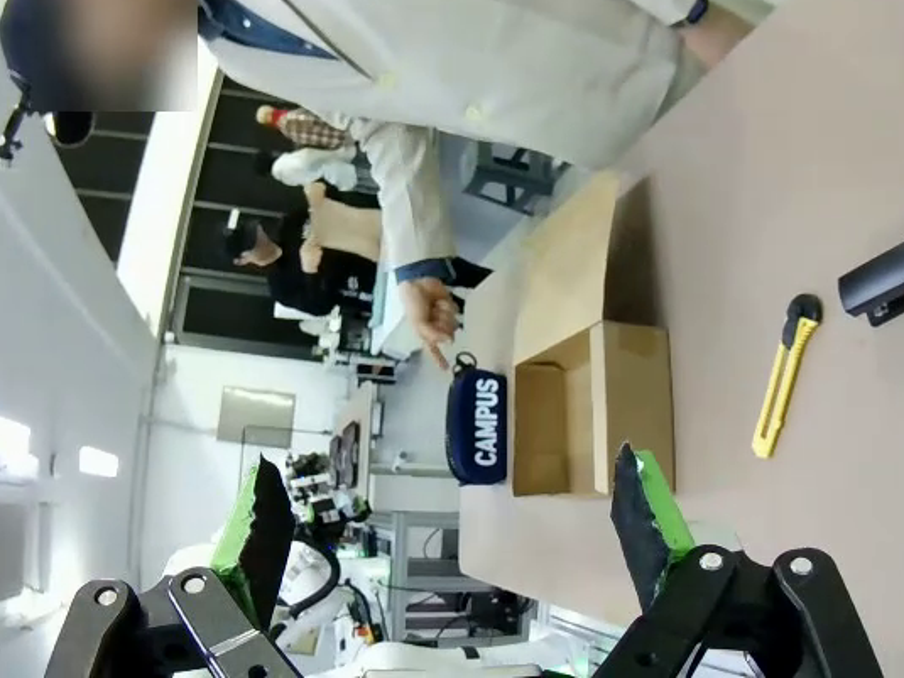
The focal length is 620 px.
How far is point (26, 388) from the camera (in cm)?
273.2
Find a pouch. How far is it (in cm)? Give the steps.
Location: (480, 428)
Edges: (477, 367), (477, 484)
Size in pixels = 484 - 367 = 117 px
True size ≈ 20.5 cm
Distance from the camera = focal length * true size / size in pixels = 620 * 20.5 / 117 = 108.6 cm
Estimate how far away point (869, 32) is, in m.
0.390
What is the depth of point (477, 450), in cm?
104.6
